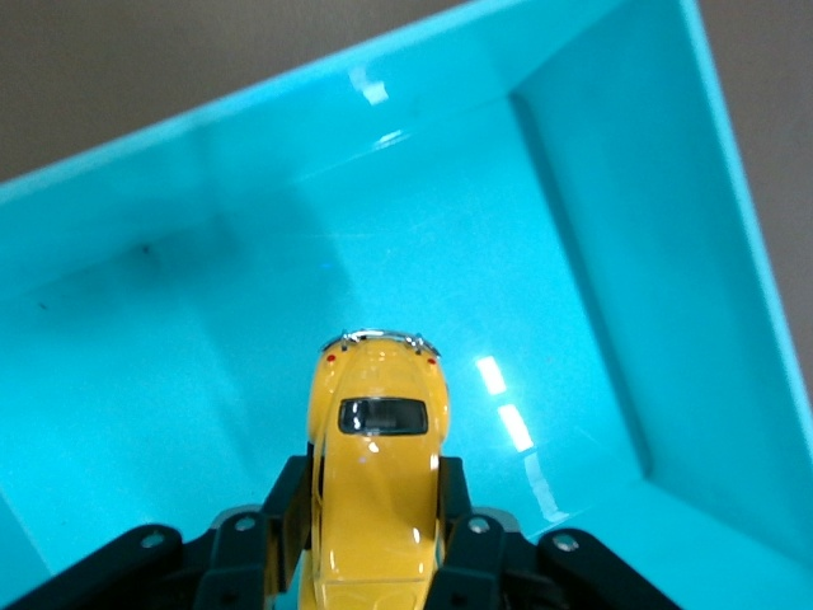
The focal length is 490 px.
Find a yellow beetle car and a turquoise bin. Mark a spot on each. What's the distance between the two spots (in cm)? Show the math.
Yellow beetle car: pixel (379, 394), depth ≈ 15.1 cm
Turquoise bin: pixel (506, 181), depth ≈ 24.1 cm
Offset across the image ≈ 10.5 cm
Depth offset = 24.1 - 15.1 = 9.0 cm
Straight-line distance = √(offset across the image² + depth offset²) = √(10.5² + 9.0²) = 13.8 cm
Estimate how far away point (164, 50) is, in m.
0.211
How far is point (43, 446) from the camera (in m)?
0.221
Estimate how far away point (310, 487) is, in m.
0.151
